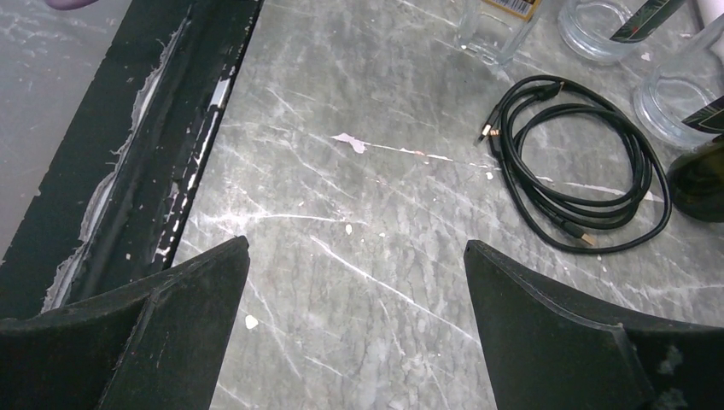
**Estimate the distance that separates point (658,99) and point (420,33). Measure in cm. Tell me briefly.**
roughly 26.3 centimetres

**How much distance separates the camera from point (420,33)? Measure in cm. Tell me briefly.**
Around 39.8 centimetres.

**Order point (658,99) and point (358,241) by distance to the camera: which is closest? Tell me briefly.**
Point (358,241) is closer.

